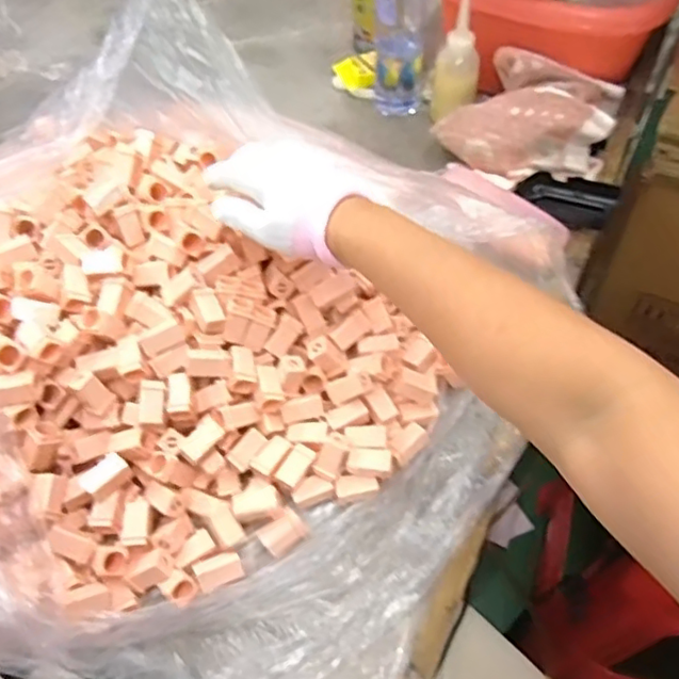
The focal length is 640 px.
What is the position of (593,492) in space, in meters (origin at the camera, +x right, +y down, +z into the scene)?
(0.136, 0.083, 0.335)

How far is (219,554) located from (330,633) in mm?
108

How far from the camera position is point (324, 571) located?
49.7 centimetres

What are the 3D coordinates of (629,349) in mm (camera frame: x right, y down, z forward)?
(159, 7, 353)

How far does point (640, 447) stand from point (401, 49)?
0.634 meters

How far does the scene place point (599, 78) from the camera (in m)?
0.776

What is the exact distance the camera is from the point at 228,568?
485mm

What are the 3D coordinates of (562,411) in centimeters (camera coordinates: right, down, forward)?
(12.3, 4.1, 35.2)

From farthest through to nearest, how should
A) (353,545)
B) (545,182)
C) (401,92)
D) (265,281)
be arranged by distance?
(401,92) > (545,182) > (265,281) > (353,545)

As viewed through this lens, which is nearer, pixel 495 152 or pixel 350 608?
pixel 350 608

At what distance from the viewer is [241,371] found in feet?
1.718

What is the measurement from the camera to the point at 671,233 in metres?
0.777

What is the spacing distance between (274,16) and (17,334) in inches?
26.93

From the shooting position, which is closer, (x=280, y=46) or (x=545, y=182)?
(x=545, y=182)

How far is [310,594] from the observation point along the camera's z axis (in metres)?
0.487

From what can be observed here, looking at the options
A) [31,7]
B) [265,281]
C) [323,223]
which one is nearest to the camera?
[323,223]

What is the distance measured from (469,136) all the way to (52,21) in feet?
2.245

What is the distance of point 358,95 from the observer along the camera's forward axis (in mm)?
860

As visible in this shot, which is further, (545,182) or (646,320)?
(646,320)

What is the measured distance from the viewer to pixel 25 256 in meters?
0.568

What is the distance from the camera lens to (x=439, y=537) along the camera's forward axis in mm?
495

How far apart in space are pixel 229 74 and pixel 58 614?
1.565 ft

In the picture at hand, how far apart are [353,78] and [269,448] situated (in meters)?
0.549
